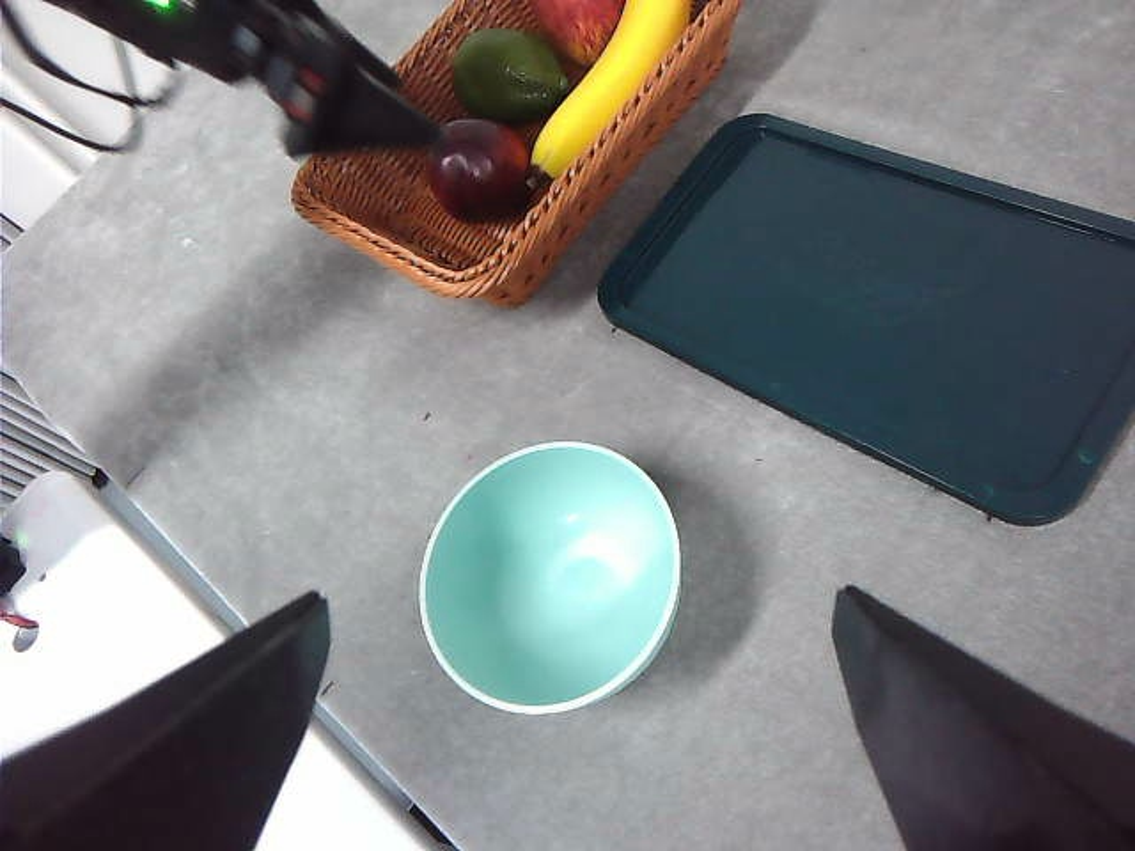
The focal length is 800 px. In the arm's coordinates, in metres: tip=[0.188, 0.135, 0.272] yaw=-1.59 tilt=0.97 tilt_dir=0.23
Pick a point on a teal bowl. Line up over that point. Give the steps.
Teal bowl: pixel (552, 575)
Spot straight below the gripper: (793, 809)
Error right in the image ≈ -0.103 m
Error up in the image ≈ 0.108 m
Image right, in the arm's axes = (cos(yaw), sin(yaw)) = (cos(-1.59), sin(-1.59)) = (-0.019, -1.000)
Image up, in the arm's axes = (-sin(yaw), cos(yaw)) = (1.000, -0.019)
Move = error right × image right + error up × image up = -0.103 × (-0.019, -1.000) + 0.108 × (1.000, -0.019) = (0.110, 0.101) m
Goal = tip + move = (0.188, 0.135) + (0.110, 0.101) = (0.298, 0.236) m
Distance to move = √(0.110² + 0.101²) = 0.149 m
Lined up to begin with (within 0.02 m)? 0.149 ≥ 0.02, so no
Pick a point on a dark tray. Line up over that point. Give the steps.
Dark tray: pixel (887, 302)
Spot straight below the gripper: (793, 809)
Error right in the image ≈ 0.080 m
Error up in the image ≈ 0.230 m
Image right, in the arm's axes = (cos(yaw), sin(yaw)) = (cos(-1.59), sin(-1.59)) = (-0.019, -1.000)
Image up, in the arm's axes = (-sin(yaw), cos(yaw)) = (1.000, -0.019)
Move = error right × image right + error up × image up = 0.080 × (-0.019, -1.000) + 0.230 × (1.000, -0.019) = (0.228, -0.084) m
Goal = tip + move = (0.188, 0.135) + (0.228, -0.084) = (0.416, 0.051) m
Distance to move = √(0.228² + (-0.084)²) = 0.243 m
Lined up to begin with (within 0.02 m)? 0.243 ≥ 0.02, so no
